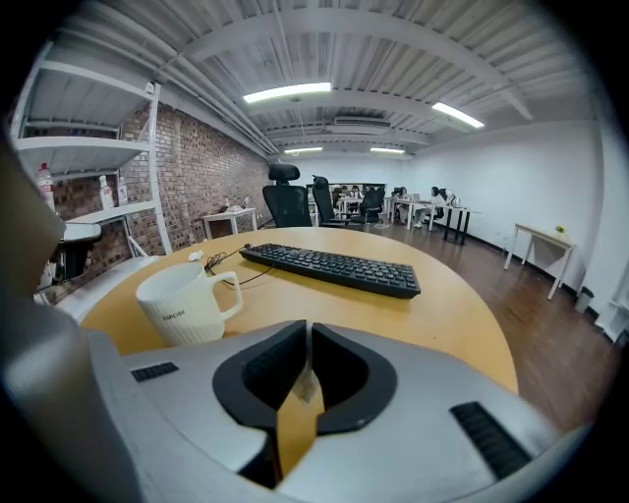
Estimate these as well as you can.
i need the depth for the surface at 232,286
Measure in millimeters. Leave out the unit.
290

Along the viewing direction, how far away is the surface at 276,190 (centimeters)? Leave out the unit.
115.9

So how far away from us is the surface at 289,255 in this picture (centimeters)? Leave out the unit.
35.6

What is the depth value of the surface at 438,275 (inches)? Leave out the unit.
10.7

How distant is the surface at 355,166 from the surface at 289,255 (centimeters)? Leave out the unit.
539.0

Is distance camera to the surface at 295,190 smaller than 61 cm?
No

